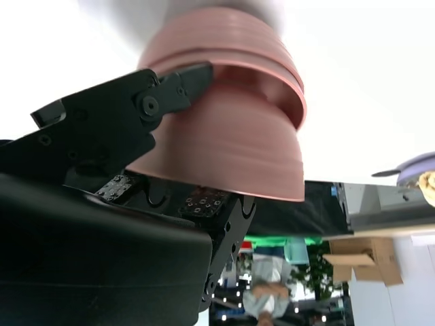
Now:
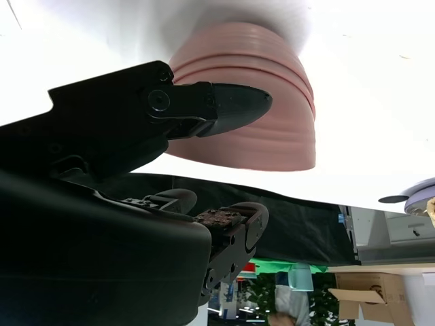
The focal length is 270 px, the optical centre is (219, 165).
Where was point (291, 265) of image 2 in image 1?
[286, 239]
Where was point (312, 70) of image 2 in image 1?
[301, 56]
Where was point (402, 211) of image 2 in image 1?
[394, 184]
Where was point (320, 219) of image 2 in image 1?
[313, 192]
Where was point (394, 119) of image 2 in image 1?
[387, 99]
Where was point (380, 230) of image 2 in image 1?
[372, 197]
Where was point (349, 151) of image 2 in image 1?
[341, 132]
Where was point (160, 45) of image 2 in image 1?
[131, 37]
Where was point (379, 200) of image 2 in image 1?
[372, 175]
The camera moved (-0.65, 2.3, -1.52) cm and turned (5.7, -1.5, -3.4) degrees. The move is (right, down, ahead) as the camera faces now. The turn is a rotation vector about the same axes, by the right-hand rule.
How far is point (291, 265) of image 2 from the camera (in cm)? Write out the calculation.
Match in image 1: (286, 239)
Lens distortion: small
Without the rotation = (286, 239) rotated by (-5.7, 1.5, 3.4) degrees = (290, 274)
Disparity in y = 274 - 265 = 9 px, too small to triangulate
Depth by eye ≈ 92.7 cm
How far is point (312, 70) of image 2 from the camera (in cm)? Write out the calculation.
Match in image 1: (301, 56)
Lens distortion: small
Without the rotation = (301, 56) rotated by (-5.7, 1.5, 3.4) degrees = (311, 90)
Disparity in y = 90 - 70 = 20 px
Pixels from centre = 90 - 165 = -75 px
Depth = (focal length · move down - pixels from centre · move ahead) / disparity = (270 · 2.3 - (-75) · (-1.52)) / 20 = (621 - 114) / 20 = 507 / 20 = 25.4 cm
